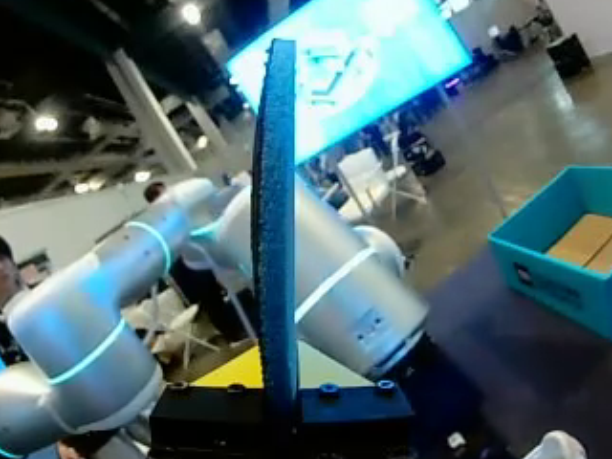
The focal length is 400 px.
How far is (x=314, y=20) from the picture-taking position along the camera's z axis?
5.510 feet

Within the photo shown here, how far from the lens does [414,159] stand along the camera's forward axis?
493.3cm

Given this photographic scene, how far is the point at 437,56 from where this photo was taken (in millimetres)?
1591

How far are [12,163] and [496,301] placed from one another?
6.740 meters

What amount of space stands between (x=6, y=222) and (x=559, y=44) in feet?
23.534

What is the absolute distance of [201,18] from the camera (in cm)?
627.4

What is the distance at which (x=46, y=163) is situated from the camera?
5.615m

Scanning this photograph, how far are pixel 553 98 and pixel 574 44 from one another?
116.7 centimetres

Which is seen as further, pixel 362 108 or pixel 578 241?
pixel 362 108

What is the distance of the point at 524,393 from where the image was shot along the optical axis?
1.831ft

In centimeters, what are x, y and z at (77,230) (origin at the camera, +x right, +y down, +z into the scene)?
(-270.9, 5.4, 425.8)

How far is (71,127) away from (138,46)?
1.811 m

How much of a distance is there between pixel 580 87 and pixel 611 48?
1074 mm

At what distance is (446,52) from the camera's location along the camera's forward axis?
157.0 centimetres

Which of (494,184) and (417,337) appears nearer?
(417,337)

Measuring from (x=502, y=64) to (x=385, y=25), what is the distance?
20.917 ft

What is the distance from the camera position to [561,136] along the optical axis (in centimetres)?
317.7

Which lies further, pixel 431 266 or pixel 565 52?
pixel 565 52

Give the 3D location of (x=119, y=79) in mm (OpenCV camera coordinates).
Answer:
(-3025, -2407, 5725)

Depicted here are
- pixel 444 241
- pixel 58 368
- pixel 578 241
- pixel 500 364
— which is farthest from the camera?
pixel 444 241

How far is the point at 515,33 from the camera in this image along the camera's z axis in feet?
19.344

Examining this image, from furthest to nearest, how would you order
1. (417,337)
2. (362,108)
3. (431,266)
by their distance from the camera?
(431,266)
(362,108)
(417,337)

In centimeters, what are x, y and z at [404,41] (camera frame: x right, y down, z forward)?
(44.6, -82.4, 161.0)
